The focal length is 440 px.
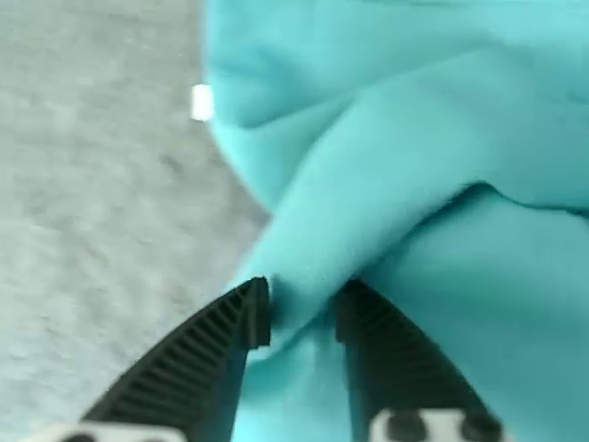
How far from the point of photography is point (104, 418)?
0.265 ft

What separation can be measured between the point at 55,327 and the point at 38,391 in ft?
0.12

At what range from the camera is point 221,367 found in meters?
0.10

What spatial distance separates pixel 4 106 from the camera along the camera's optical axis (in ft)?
0.71

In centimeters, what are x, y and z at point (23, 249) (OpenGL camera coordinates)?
(-13.3, -1.4, -21.9)

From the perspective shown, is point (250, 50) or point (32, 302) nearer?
point (250, 50)

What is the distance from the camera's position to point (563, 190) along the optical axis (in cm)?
13.1

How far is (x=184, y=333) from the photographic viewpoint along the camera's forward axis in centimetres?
10.5

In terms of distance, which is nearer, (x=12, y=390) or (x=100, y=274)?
(x=100, y=274)

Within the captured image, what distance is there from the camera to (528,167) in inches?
5.14

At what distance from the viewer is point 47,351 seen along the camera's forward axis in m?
0.22

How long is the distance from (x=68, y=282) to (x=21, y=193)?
5.0cm

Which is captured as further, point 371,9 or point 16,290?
point 16,290

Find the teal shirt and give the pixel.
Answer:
(455, 128)

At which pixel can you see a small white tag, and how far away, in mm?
(202,103), 186 mm

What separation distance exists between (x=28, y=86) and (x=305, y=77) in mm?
140

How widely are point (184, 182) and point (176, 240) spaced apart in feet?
0.08

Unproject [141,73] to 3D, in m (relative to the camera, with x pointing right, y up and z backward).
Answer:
(-0.066, 0.064, -0.194)

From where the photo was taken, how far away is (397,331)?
0.11m
